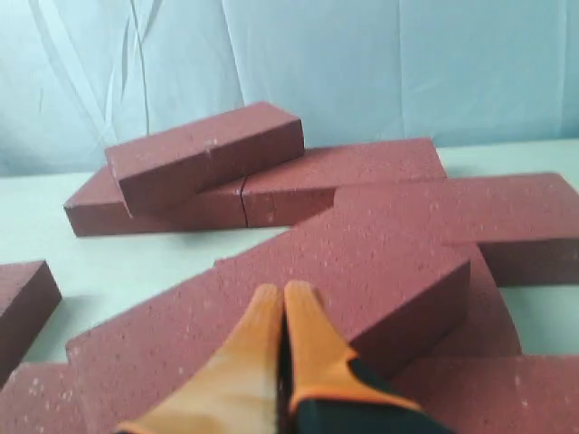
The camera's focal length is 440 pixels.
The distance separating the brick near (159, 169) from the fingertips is 41.9 centimetres.
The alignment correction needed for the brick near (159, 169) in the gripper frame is 14.1 centimetres left and 7.6 centimetres down.
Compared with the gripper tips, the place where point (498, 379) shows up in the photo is lower.
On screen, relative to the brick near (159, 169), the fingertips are lower.
